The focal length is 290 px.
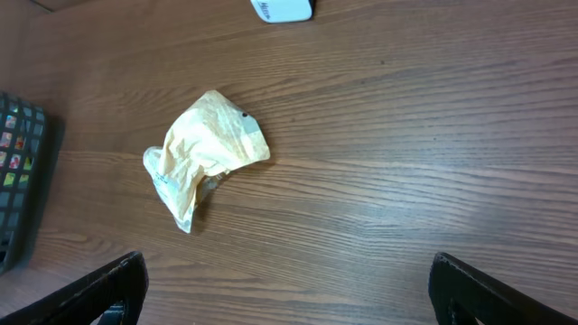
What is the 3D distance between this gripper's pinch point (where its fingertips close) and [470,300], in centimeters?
5.2

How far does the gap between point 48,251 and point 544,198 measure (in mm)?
796

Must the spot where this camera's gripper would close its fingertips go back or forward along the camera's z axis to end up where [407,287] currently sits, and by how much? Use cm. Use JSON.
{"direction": "forward", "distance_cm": 22.3}

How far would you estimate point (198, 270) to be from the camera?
16.87 inches

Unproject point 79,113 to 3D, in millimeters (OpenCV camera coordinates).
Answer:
(-453, -104, 633)

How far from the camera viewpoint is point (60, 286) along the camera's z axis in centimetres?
54.1

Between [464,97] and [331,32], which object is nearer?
[464,97]

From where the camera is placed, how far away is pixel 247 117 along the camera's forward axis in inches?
15.24

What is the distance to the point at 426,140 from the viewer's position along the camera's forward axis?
0.340 m

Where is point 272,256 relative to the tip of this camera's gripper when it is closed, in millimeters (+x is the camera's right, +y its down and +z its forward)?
(-18, 92, 292)

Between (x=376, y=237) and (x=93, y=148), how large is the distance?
1.850 ft

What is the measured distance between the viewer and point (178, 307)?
1.409 ft

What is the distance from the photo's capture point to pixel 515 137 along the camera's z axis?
30.6 centimetres

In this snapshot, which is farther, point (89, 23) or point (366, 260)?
point (89, 23)

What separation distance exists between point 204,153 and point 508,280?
37.1 centimetres

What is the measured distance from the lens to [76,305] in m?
0.065

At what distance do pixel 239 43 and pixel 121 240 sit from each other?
1.289 feet

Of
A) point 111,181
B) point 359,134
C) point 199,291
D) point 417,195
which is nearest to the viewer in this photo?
point 417,195

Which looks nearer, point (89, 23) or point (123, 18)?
point (123, 18)

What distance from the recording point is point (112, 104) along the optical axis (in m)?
0.593

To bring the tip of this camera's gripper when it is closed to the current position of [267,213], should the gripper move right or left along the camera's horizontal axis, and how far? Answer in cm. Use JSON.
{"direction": "left", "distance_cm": 2.5}

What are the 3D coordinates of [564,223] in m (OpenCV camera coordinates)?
(0.264, 0.060, 0.276)

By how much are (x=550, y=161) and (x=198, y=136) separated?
40.0 centimetres

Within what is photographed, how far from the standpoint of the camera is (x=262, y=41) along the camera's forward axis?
0.469 m

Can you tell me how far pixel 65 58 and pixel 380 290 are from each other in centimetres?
84.8

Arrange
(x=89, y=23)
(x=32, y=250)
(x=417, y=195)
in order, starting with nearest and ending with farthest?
(x=417, y=195)
(x=32, y=250)
(x=89, y=23)

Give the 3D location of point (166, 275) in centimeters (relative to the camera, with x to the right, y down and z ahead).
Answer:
(-18.4, 17.7, 44.9)
